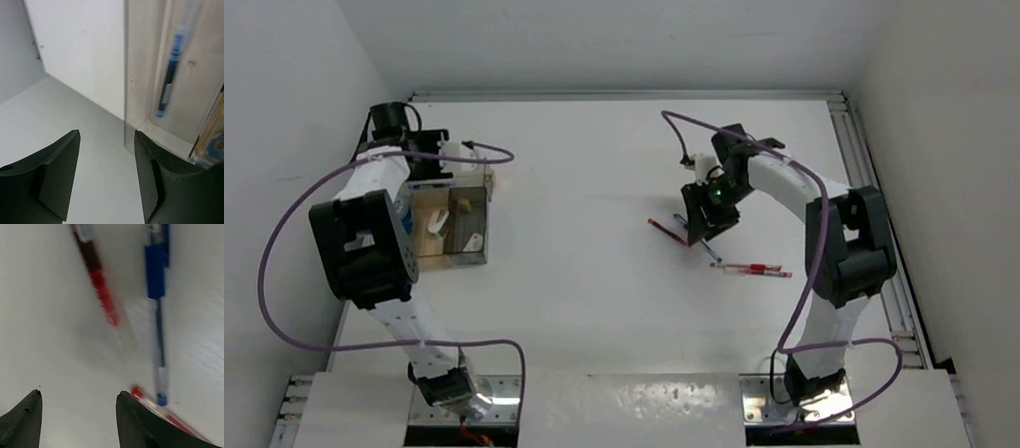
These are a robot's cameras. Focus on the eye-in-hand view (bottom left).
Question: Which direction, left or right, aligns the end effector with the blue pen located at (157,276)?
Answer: right

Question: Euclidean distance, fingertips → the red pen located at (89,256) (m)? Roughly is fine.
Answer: 0.08 meters

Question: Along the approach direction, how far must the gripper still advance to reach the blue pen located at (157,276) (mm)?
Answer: 50 millimeters

